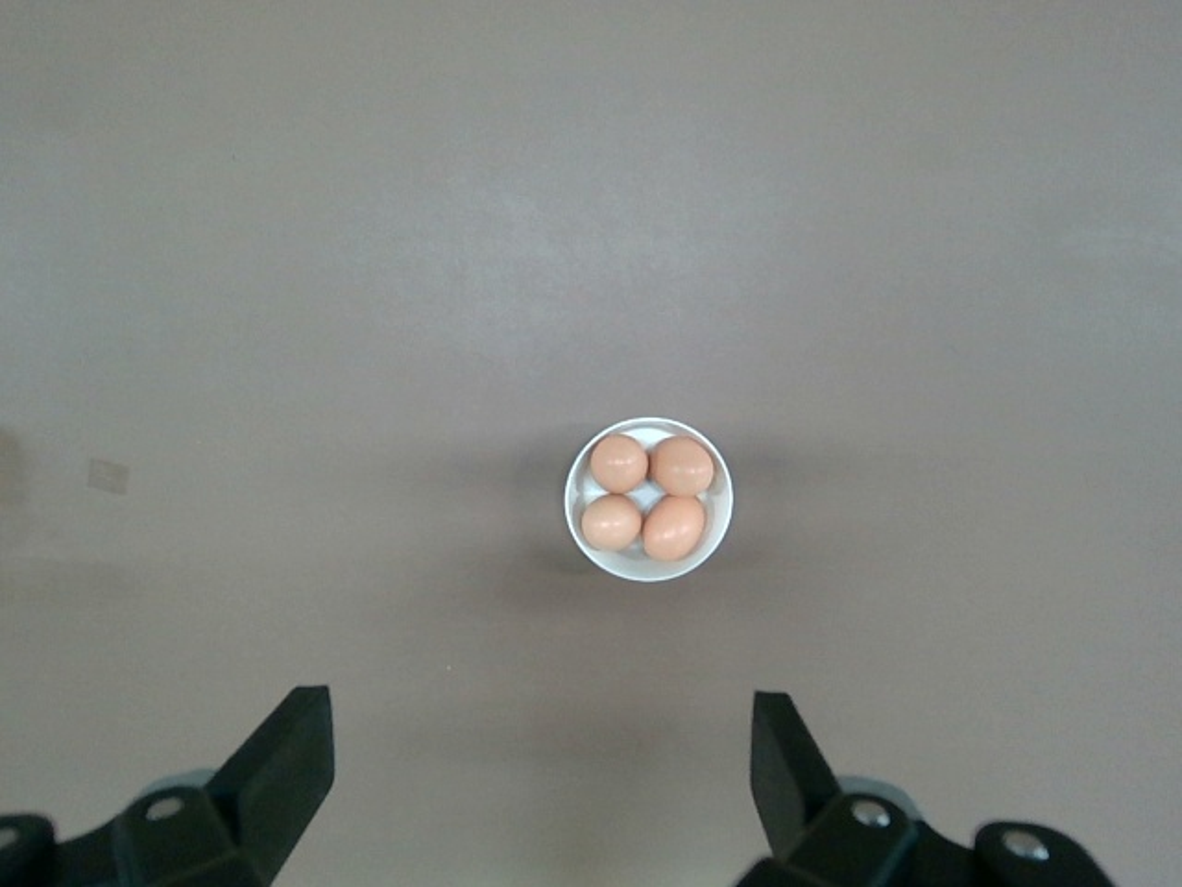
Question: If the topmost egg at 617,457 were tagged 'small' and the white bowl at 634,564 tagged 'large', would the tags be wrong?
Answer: no

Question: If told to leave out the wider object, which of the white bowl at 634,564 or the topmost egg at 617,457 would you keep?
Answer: the topmost egg

